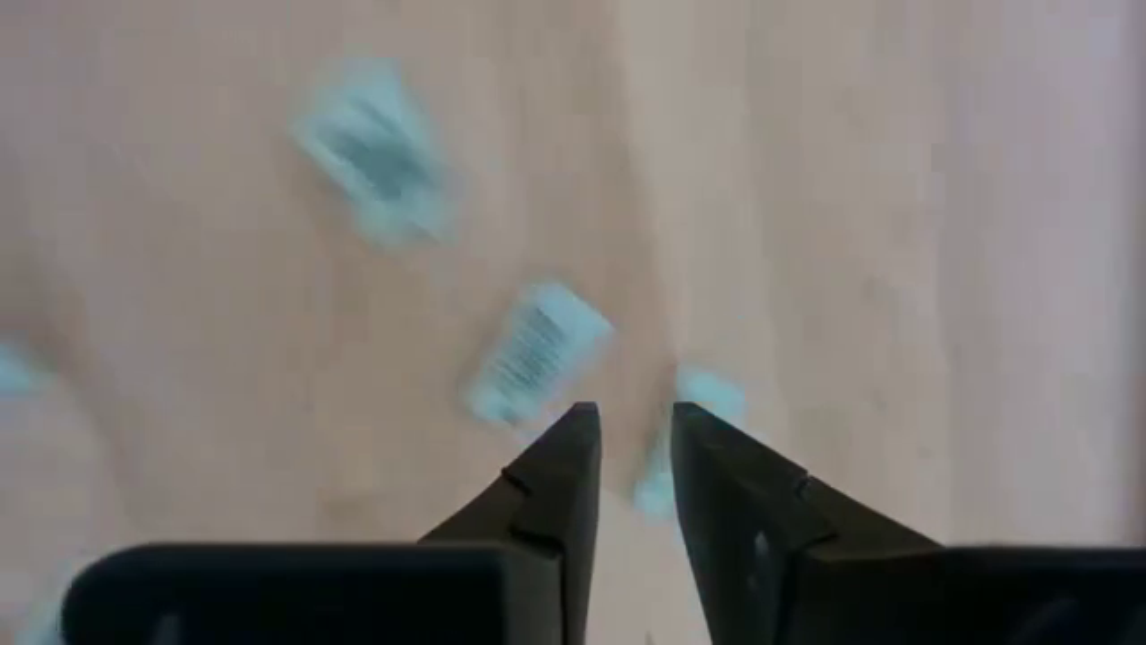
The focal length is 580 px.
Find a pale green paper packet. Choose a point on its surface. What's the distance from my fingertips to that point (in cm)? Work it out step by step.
Where the fingertips would meet: pixel (634, 428), depth ~ 10.9 cm
Pale green paper packet: pixel (364, 135), depth ~ 18.2 cm
Ahead = object depth - fingertip depth = 18.2 - 10.9 = 7.3 cm
Right of the fingertips ~ -7.8 cm
Down from the fingertips ~ -8.0 cm
Straight-line distance = sqrt(ahead**2 + right**2 + down**2) = sqrt(7.3**2 + (-7.8)**2 + (-8.0)**2) = 13.3 cm
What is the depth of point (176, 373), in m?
0.18
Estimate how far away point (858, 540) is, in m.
0.06
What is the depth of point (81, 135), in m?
0.16
